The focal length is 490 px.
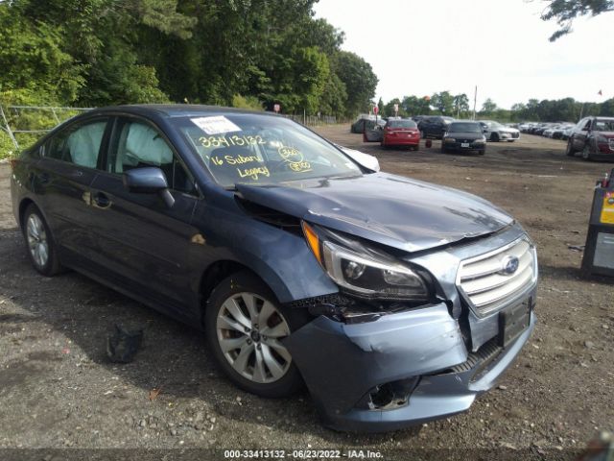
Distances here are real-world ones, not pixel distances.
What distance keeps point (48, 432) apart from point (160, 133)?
1910 millimetres

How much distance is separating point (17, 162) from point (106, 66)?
69.8 ft

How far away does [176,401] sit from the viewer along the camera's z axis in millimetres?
2766

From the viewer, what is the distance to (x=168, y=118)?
3410 millimetres

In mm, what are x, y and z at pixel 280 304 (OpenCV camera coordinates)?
(-134, 376, 2475)

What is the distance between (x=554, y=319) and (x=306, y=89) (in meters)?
56.9

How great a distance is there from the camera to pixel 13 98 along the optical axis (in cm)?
1545

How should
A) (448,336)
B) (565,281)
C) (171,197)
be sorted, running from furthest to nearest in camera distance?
(565,281)
(171,197)
(448,336)

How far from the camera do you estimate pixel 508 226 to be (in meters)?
2.95

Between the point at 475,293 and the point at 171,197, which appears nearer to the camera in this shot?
the point at 475,293

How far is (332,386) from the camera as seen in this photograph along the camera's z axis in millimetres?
2301

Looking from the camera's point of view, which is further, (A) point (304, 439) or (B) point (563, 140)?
(B) point (563, 140)

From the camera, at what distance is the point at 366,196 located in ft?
9.82

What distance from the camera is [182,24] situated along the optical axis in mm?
24828

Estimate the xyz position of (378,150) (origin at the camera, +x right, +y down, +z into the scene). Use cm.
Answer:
(318, -357, 2177)

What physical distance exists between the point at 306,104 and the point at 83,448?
58.8m

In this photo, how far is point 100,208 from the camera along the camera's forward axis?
3.62 metres

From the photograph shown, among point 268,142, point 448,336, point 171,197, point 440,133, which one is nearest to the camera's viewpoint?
point 448,336

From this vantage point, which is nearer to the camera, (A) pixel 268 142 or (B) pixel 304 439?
(B) pixel 304 439

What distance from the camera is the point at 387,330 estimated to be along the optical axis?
7.20ft

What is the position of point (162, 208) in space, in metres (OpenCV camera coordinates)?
(-0.93, -0.14, 3.14)

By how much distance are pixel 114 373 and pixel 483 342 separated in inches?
86.4

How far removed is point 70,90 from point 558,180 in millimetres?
17145
